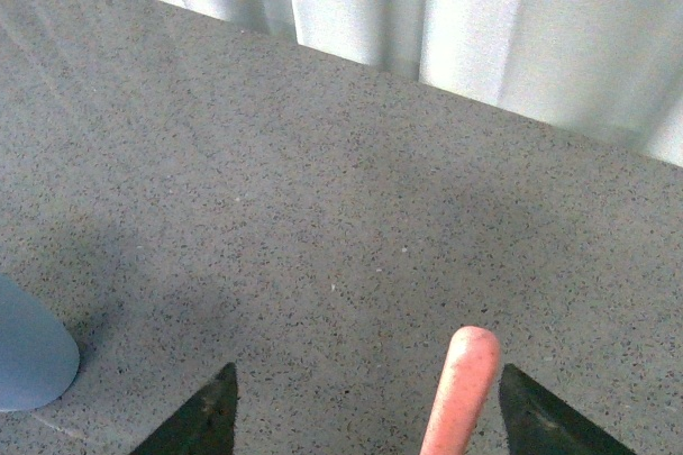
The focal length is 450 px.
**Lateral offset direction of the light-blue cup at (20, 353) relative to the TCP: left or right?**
left

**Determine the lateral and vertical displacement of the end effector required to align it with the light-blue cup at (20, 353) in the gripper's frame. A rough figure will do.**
7 in left; 3 in down

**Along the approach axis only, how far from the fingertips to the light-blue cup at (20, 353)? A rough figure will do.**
4 in

